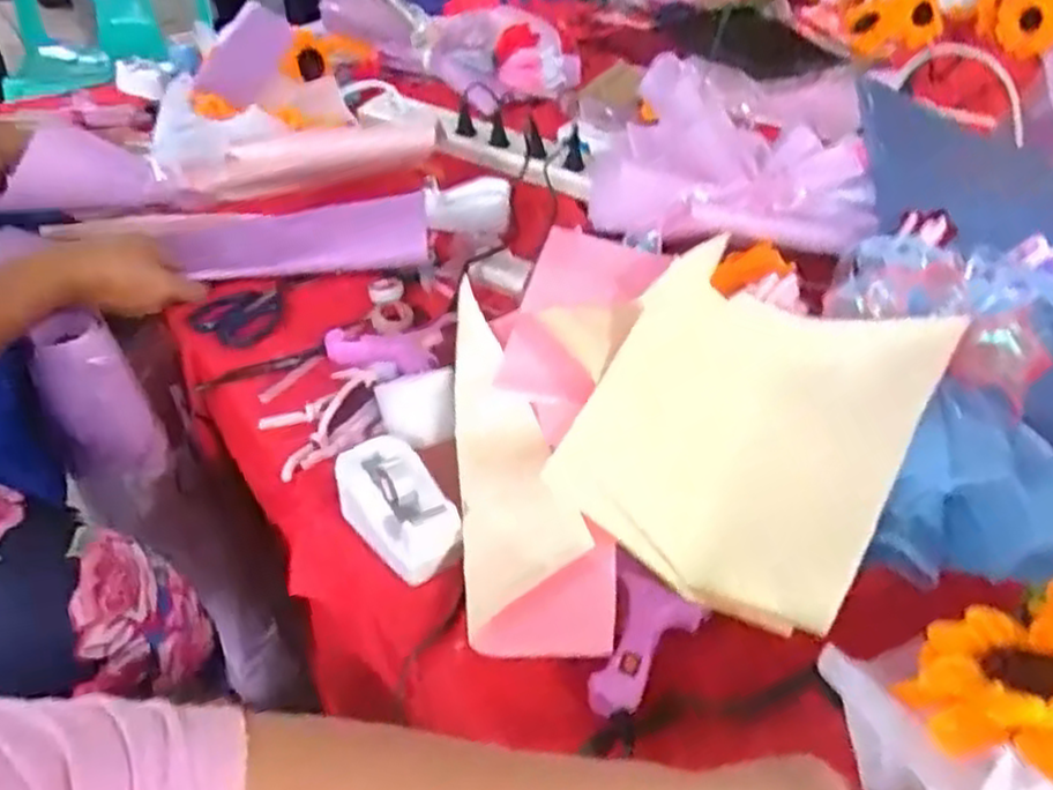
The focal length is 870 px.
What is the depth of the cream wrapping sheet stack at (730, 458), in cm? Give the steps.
Opposite edges: (930, 317), (789, 634)
True size ≈ 23.9 cm
Apparent size = sqrt((930 - 789)^2 + (634 - 317)^2) = 347 px
Distance = focal length * true size / apparent size = 870 * 23.9 / 347 = 59.9 cm
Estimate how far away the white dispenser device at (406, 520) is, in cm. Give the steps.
Opposite edges: (355, 445), (445, 569)
True size ≈ 10.3 cm
Apparent size = sqrt((445 - 355)^2 + (569 - 445)^2) = 153 px
Distance = focal length * true size / apparent size = 870 * 10.3 / 153 = 58.6 cm
